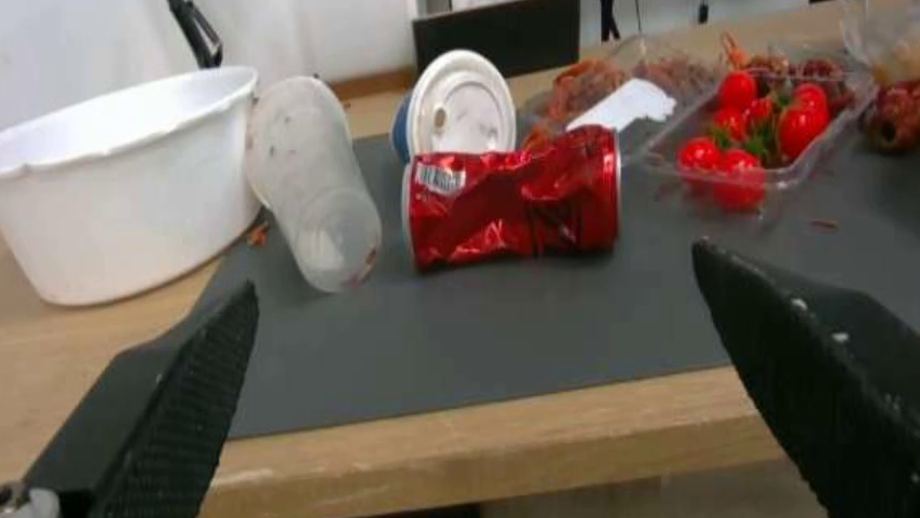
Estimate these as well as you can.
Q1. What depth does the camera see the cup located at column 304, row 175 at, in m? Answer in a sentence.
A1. The distance from the camera to the cup located at column 304, row 175 is 0.347 m.

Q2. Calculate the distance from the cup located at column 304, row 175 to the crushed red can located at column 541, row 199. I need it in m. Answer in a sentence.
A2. A straight line from the cup located at column 304, row 175 to the crushed red can located at column 541, row 199 would be 0.154 m long.

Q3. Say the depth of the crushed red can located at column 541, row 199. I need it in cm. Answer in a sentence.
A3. The z-distance from the camera to the crushed red can located at column 541, row 199 is 32.2 cm.

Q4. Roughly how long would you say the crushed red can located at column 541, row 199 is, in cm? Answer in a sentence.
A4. Along its longest axis, the crushed red can located at column 541, row 199 measures 12.9 cm.

